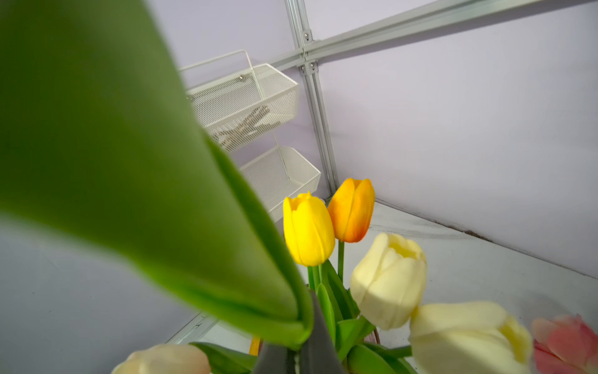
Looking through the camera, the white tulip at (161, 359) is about 10.6 centimeters away.
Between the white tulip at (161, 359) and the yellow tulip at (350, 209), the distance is 12.9 centimeters.
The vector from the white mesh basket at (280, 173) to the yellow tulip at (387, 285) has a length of 45.4 centimeters.
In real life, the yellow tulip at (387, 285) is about 4.6 centimeters long.
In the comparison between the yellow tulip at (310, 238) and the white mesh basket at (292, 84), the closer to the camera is the yellow tulip.
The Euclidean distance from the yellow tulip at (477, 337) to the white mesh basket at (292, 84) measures 36.0 centimeters.
